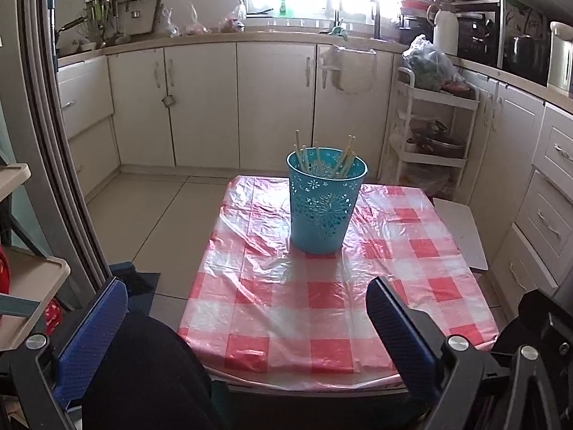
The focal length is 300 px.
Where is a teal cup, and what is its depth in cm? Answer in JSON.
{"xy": [325, 202], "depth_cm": 45.2}
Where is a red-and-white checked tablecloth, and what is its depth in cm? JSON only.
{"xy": [295, 307], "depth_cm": 41.6}
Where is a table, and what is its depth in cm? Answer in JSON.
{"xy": [323, 384], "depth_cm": 30.8}
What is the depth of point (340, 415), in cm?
59.7
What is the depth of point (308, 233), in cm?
50.0
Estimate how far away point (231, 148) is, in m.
1.554
